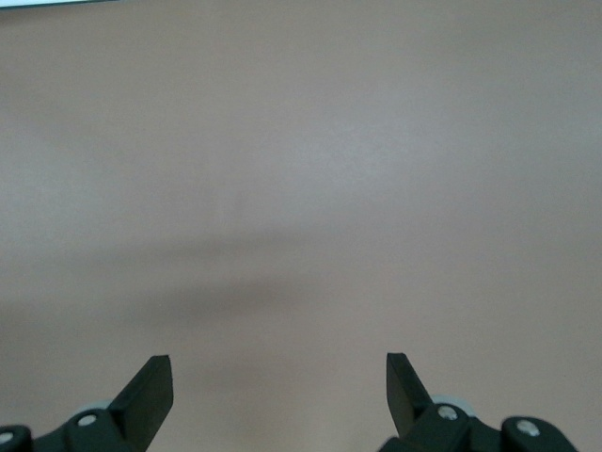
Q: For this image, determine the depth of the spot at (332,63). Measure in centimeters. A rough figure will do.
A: 60 centimeters
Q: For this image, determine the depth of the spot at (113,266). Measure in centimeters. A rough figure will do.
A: 63 centimeters
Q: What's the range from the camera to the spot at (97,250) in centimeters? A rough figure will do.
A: 63 centimeters
